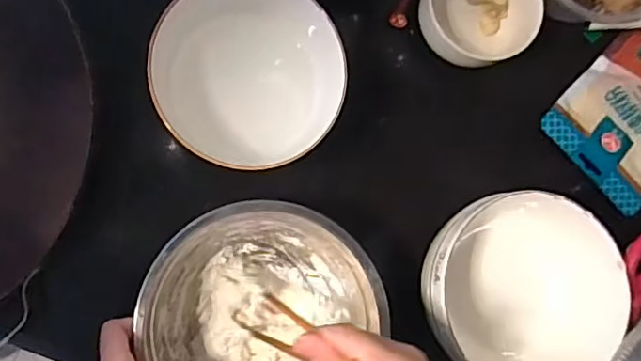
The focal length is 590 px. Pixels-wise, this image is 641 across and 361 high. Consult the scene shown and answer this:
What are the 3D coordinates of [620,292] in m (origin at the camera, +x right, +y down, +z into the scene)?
(0.232, 0.088, 0.496)

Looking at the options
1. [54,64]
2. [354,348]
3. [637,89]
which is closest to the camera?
[354,348]

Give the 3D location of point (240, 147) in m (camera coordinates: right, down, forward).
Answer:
(-0.070, -0.029, 0.498)

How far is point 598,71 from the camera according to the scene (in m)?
0.609

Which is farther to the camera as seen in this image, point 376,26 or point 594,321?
point 376,26

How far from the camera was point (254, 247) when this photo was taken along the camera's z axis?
51.4 centimetres

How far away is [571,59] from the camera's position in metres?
0.613

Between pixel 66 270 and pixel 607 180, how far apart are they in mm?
508

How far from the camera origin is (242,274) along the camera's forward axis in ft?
1.613

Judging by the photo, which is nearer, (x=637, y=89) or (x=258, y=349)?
(x=258, y=349)

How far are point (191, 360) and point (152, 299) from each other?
8.0 centimetres

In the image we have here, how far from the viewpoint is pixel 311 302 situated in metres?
0.522

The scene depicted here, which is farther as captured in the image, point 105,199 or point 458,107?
point 458,107

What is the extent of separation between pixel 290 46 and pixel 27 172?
0.785 feet

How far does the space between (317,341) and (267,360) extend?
5.41 inches

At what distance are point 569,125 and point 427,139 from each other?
12.9 cm

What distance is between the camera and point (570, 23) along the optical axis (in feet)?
1.989

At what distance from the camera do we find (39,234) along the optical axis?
43.9 centimetres

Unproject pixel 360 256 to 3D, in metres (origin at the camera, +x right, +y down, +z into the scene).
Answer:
(0.030, 0.060, 0.476)

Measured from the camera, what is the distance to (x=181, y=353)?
481 millimetres

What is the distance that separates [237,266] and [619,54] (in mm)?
425

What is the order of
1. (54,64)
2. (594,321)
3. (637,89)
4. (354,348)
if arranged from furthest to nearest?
(637,89) > (594,321) > (54,64) > (354,348)

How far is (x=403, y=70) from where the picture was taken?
24.45 inches
